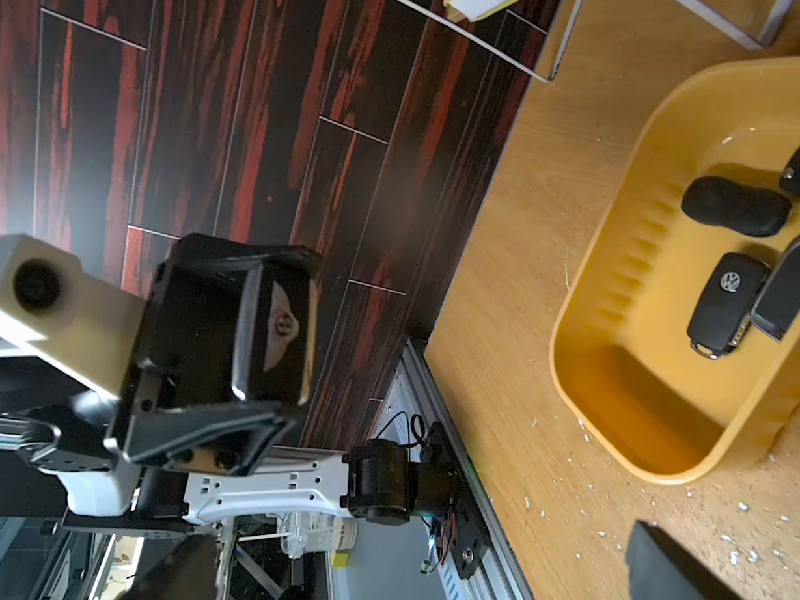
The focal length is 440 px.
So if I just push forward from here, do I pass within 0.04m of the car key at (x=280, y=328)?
no
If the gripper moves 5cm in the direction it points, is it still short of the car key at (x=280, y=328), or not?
yes
